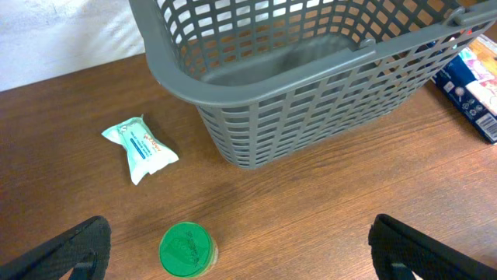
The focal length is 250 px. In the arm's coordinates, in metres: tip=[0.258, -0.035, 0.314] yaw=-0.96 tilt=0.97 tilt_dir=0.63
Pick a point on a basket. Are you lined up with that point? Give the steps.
Basket: at (275, 85)
Spot straight below the gripper: (253, 268)
Offset right in the picture ≈ 0.019 m
Offset up in the picture ≈ 0.112 m
Picture right, in the arm's axes = (cos(yaw), sin(yaw)) = (cos(-0.96), sin(-0.96)) = (0.574, -0.819)
Picture up, in the arm's axes = (-sin(yaw), cos(yaw)) = (0.819, 0.574)
Move = offset right × picture right + offset up × picture up = 0.019 × (0.574, -0.819) + 0.112 × (0.819, 0.574) = (0.103, 0.049) m
Goal = tip + move = (0.258, -0.035) + (0.103, 0.049) = (0.361, 0.014) m
Length of the move = √(0.103² + 0.049²) = 0.114 m
Lined up (within 0.02 m)? 0.114 ≥ 0.02, so no
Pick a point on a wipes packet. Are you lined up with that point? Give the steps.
Wipes packet: at (151, 155)
Spot straight below the gripper: (253, 268)
Offset right in the picture ≈ -0.178 m
Offset up in the picture ≈ 0.173 m
Picture right, in the arm's axes = (cos(yaw), sin(yaw)) = (cos(-0.96), sin(-0.96)) = (0.574, -0.819)
Picture up, in the arm's axes = (-sin(yaw), cos(yaw)) = (0.819, 0.574)
Move = offset right × picture right + offset up × picture up = -0.178 × (0.574, -0.819) + 0.173 × (0.819, 0.574) = (0.040, 0.245) m
Goal = tip + move = (0.258, -0.035) + (0.040, 0.245) = (0.298, 0.210) m
Length of the move = √(0.040² + 0.245²) = 0.248 m
Lined up (within 0.02 m)? 0.248 ≥ 0.02, so no
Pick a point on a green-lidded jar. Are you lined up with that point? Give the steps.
Green-lidded jar: at (187, 247)
Spot straight below the gripper: (253, 268)
Offset right in the picture ≈ -0.082 m
Offset up in the picture ≈ 0.019 m
Picture right, in the arm's axes = (cos(yaw), sin(yaw)) = (cos(-0.96), sin(-0.96)) = (0.574, -0.819)
Picture up, in the arm's axes = (-sin(yaw), cos(yaw)) = (0.819, 0.574)
Move = offset right × picture right + offset up × picture up = -0.082 × (0.574, -0.819) + 0.019 × (0.819, 0.574) = (-0.032, 0.078) m
Goal = tip + move = (0.258, -0.035) + (-0.032, 0.078) = (0.226, 0.043) m
Length of the move = √((-0.032)² + 0.078²) = 0.084 m
Lined up (within 0.02 m)? 0.084 ≥ 0.02, so no
